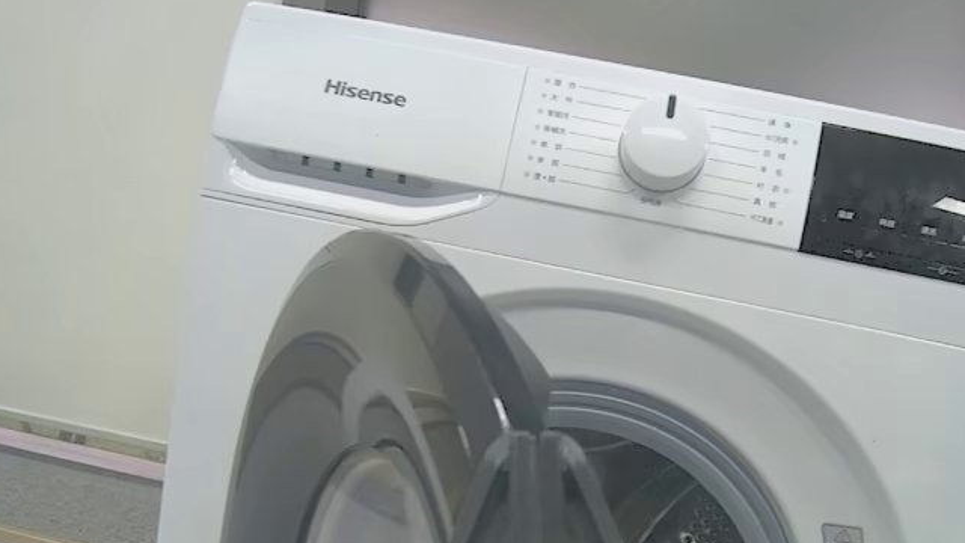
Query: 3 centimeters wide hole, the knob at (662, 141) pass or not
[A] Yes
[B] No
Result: B
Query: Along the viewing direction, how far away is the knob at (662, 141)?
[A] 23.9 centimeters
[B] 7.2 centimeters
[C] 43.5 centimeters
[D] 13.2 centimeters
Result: C
